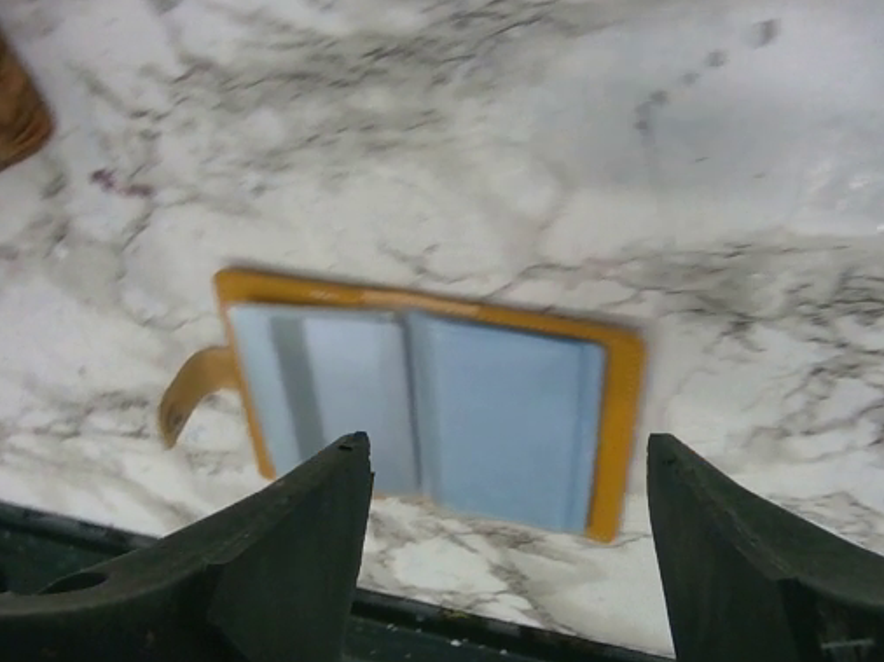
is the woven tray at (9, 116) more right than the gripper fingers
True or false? False.
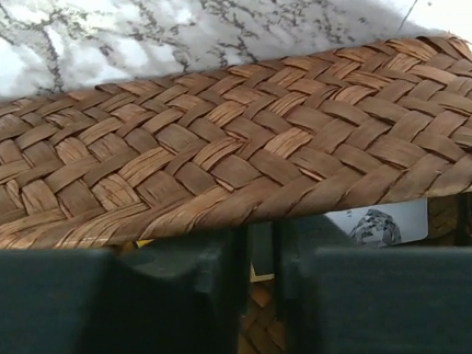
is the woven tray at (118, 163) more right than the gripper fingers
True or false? False.
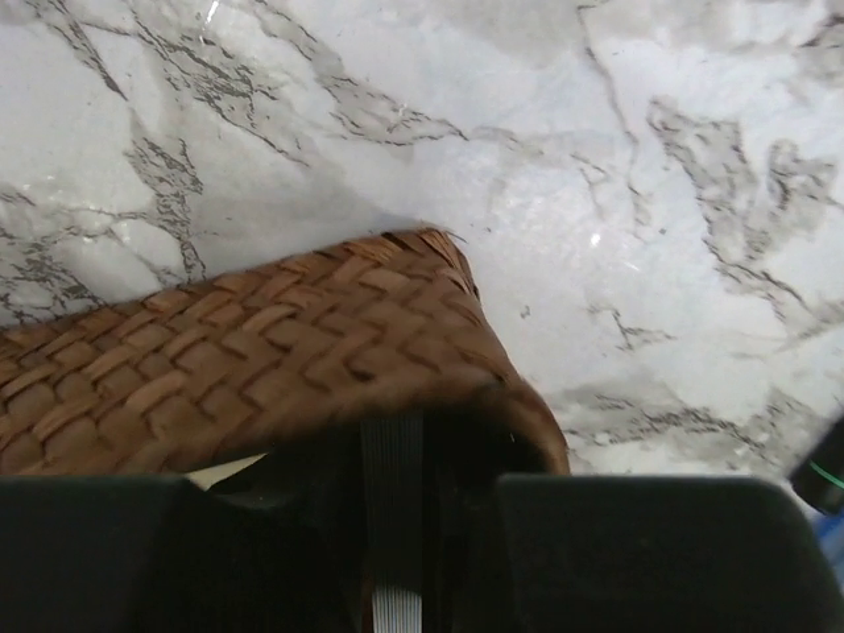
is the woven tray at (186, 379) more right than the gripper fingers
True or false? False.
